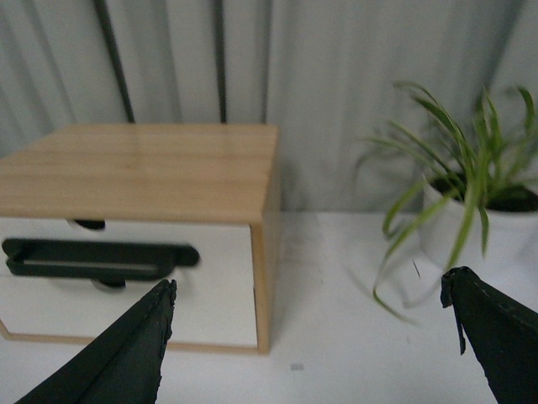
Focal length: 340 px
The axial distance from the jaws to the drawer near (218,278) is 18.4 cm.
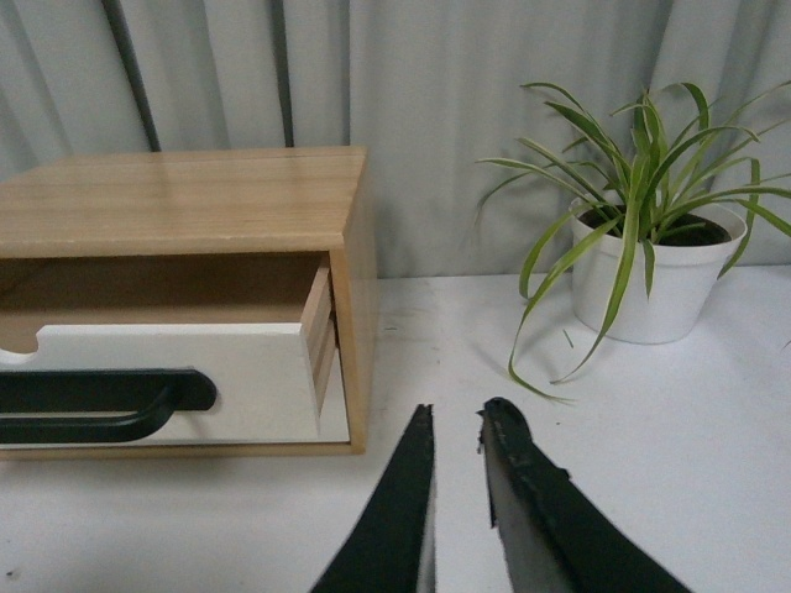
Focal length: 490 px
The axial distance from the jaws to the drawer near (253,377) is 13.6 cm.
